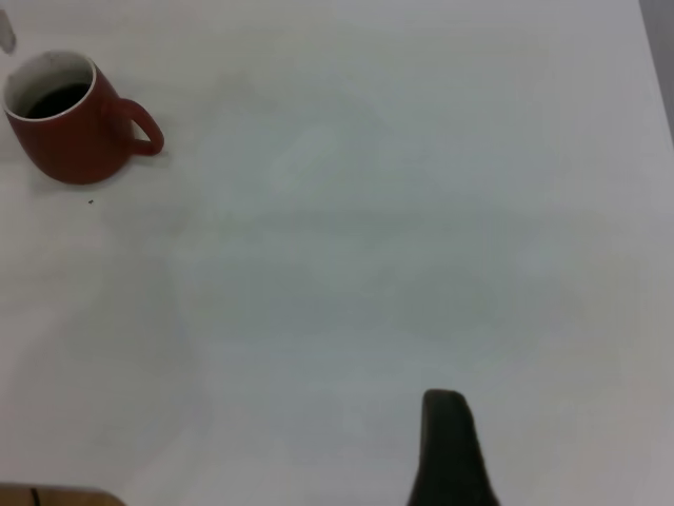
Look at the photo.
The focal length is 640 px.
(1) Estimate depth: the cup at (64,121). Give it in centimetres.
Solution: 51.1 centimeters.
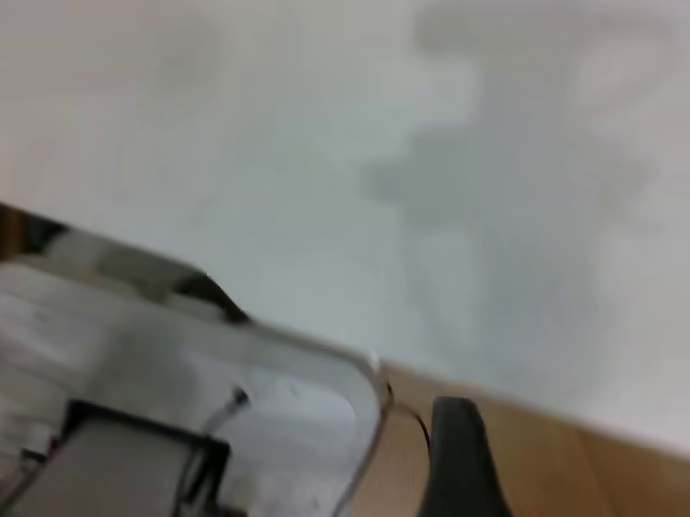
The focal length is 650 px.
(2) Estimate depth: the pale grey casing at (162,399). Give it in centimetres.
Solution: 46.2 centimeters.
